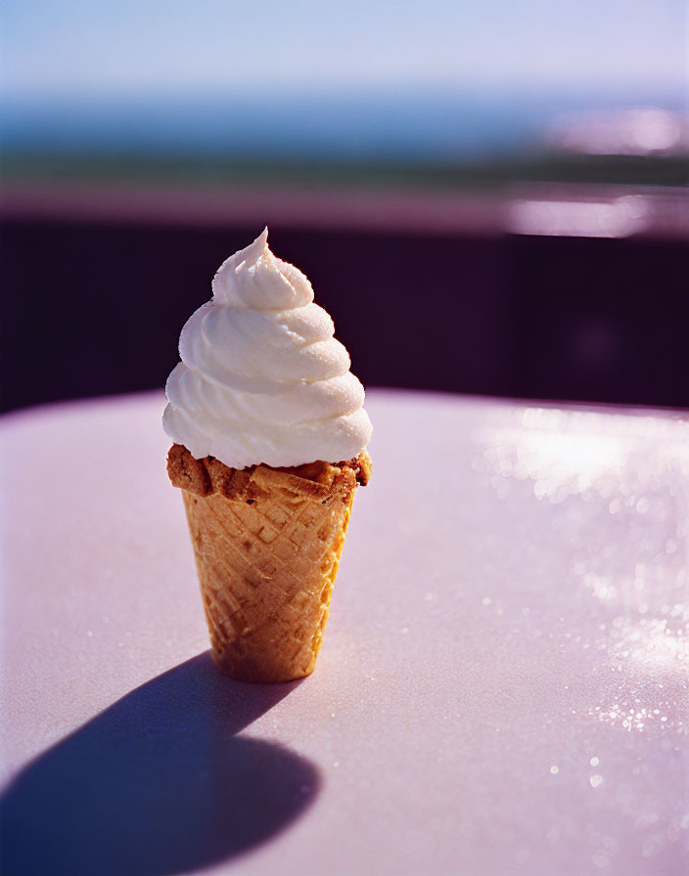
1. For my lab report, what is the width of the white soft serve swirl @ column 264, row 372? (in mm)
64 millimeters
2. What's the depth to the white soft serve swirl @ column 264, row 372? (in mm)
427 millimeters
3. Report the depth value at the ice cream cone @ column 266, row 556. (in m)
0.443 meters
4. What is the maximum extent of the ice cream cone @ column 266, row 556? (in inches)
2.6 inches
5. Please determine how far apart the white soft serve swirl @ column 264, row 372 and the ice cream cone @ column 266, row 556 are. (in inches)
2.3 inches
